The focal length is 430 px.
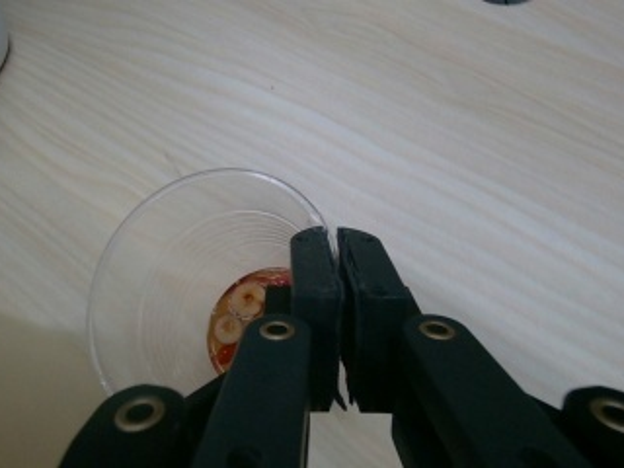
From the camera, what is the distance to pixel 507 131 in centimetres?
22.8

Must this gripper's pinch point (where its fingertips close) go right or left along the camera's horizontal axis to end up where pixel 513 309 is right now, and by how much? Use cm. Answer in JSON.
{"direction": "right", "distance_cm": 8.6}

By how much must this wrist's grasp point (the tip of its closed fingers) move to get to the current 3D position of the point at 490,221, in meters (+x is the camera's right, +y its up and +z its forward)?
(0.082, 0.013, 0.097)

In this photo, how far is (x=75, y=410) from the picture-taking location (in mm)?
188

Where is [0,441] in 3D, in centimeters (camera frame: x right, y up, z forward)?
(-14.1, -9.4, 18.4)

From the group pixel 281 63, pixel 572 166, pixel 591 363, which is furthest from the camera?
pixel 281 63

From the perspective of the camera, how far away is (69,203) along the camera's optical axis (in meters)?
0.229

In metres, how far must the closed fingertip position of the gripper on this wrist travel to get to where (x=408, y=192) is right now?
0.118

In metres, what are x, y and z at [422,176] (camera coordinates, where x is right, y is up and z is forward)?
(0.056, 0.030, 0.221)

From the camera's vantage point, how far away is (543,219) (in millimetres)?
208

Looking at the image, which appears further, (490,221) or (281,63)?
(281,63)

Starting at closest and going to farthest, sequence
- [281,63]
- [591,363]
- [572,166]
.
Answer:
[591,363] < [572,166] < [281,63]

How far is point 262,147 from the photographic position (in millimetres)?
234

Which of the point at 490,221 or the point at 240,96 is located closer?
the point at 490,221

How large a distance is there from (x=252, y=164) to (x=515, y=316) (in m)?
0.149

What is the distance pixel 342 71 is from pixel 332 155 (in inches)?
2.28

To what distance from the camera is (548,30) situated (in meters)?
0.252

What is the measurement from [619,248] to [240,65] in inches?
8.78

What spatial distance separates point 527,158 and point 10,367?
0.276m

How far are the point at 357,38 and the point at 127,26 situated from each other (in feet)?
0.505

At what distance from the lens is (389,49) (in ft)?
0.834

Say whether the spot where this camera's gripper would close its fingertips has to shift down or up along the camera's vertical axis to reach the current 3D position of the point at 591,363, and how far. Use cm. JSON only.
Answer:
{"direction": "down", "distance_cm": 4.8}

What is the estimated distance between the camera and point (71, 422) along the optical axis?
186mm

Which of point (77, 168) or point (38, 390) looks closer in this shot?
point (38, 390)

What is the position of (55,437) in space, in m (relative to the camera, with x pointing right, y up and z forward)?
(-0.115, -0.091, 0.184)

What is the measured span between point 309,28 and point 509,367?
221 mm

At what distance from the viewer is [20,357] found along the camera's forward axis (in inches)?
7.81
